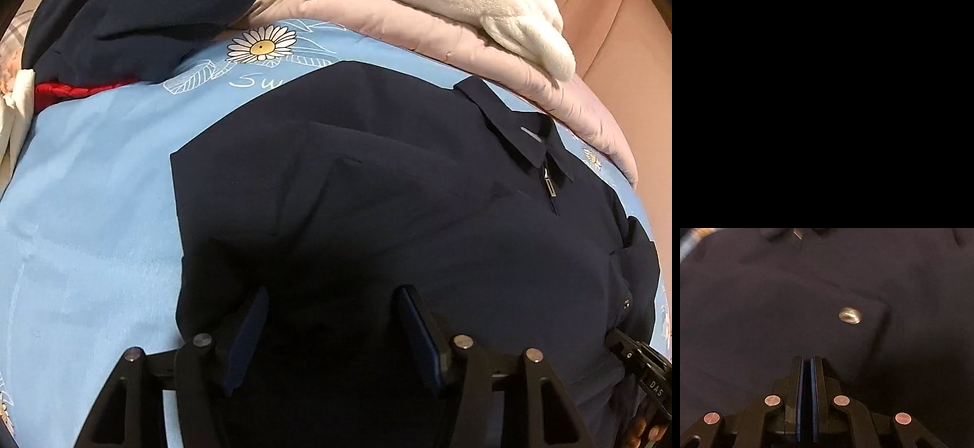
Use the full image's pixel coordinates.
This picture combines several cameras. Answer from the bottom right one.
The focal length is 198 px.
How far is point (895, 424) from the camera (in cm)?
6.3
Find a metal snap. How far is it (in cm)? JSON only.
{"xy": [849, 315], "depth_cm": 14.3}
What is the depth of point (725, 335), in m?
0.160
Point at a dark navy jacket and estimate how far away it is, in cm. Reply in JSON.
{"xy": [810, 290], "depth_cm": 16.5}
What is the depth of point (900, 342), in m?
0.133
